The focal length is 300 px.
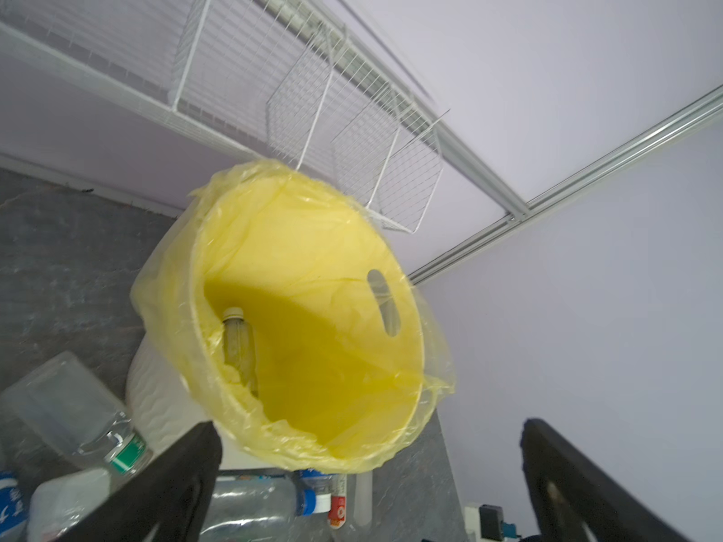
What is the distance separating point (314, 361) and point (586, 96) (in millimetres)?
598

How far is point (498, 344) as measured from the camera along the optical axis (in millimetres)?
760

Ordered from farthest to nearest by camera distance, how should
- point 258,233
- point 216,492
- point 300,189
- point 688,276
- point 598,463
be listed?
point 598,463 > point 688,276 > point 216,492 > point 258,233 > point 300,189

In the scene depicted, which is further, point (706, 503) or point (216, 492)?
point (706, 503)

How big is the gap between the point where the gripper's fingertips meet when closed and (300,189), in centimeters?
27.3

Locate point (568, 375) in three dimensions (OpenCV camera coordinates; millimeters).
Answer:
(442, 208, 649)

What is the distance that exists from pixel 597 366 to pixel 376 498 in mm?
504

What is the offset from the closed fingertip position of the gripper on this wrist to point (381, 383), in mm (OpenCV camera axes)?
(23, 73, 265)

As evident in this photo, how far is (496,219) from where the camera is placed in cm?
78.8

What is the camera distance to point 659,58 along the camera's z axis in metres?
0.454

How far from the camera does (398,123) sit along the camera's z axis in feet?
1.546

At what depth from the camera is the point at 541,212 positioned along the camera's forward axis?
0.729 meters

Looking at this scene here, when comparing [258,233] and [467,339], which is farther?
[467,339]

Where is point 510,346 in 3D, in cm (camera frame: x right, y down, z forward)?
(36.3, 17.0, 74.1)

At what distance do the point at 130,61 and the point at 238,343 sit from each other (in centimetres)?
34.8

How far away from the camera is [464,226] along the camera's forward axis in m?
0.792

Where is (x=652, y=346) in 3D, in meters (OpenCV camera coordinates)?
(0.547, 0.133, 0.567)

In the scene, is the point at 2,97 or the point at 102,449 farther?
the point at 2,97

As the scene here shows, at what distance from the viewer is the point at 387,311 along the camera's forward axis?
399 millimetres

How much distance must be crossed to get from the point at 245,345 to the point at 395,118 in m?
0.385

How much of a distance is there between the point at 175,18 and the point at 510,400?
2.841 ft

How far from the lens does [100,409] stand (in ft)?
1.087

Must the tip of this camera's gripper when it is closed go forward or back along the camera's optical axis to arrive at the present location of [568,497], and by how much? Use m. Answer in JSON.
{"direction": "back", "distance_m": 0.022}

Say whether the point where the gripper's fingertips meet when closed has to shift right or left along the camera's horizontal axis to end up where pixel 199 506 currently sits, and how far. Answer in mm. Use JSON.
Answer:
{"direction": "left", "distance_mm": 46}

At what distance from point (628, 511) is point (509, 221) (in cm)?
79.7

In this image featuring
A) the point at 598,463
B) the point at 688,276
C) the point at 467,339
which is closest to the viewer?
the point at 688,276

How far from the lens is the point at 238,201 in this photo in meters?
0.278
